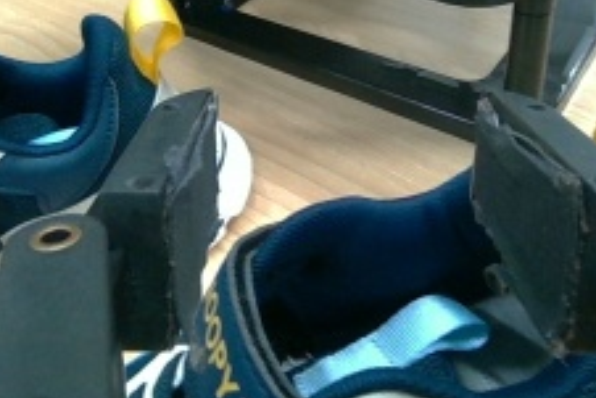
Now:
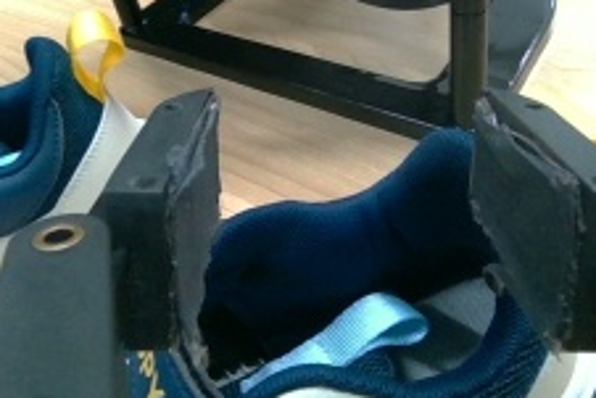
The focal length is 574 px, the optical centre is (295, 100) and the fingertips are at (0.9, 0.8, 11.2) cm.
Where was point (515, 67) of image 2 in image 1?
[565, 70]
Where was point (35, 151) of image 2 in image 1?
[90, 130]
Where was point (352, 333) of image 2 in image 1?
[408, 335]
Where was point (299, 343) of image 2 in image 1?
[352, 341]
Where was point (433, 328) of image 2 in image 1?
[494, 335]
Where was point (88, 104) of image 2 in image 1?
[142, 85]
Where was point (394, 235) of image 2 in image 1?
[458, 237]
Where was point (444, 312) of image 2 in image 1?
[498, 318]
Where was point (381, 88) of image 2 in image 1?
[427, 84]
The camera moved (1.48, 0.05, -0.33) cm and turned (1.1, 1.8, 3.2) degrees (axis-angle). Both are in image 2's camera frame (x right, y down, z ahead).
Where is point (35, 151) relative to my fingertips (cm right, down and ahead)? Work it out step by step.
In image 1: (90, 130)
Lens distortion: small
Corrected for the turn = (90, 130) rotated by (-1.1, -1.8, -3.2) degrees = (71, 154)
Parallax in x = 71 - 35 = 36 px
Pixels from centre = 71 - 295 = -224 px
Depth = (focal length * move right - pixels from centre * move ahead) / parallax = (574 * 1.48 - (-224) * (-0.33)) / 36 = (849.52 - 73.92) / 36 = 775.6 / 36 = 21.5 cm
Right of the camera = (x - centre x) * depth / focal length = (35 - 295) * 21.5 / 574 = -9.7 cm
Down from the camera = (y - centre y) * depth / focal length = (151 - 100) * 21.5 / 574 = 1.9 cm
Offset = (right, down, depth) - fingertips = (-9.7, 1.9, 21.5) - (0.9, 0.8, 11.2) = (-10.6, 1.1, 10.3) cm
Between the fingers? no
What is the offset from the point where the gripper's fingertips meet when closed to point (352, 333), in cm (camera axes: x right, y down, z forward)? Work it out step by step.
In image 1: (408, 335)
Lens distortion: small
Corrected for the turn = (408, 335) rotated by (-1.1, -1.8, -3.2) degrees = (403, 340)
Parallax in x = 403 - 352 = 51 px
Pixels from centre = 403 - 295 = 108 px
Depth = (focal length * move right - pixels from centre * move ahead) / parallax = (574 * 1.48 - 108 * (-0.33)) / 51 = (849.52 - (-35.64)) / 51 = 885.16 / 51 = 17.4 cm
Right of the camera = (x - centre x) * depth / focal length = (352 - 295) * 17.4 / 574 = 1.7 cm
Down from the camera = (y - centre y) * depth / focal length = (333 - 100) * 17.4 / 574 = 7.1 cm
Offset = (right, down, depth) - fingertips = (1.7, 7.1, 17.4) - (0.9, 0.8, 11.2) = (0.8, 6.3, 6.2) cm
Between the fingers? no
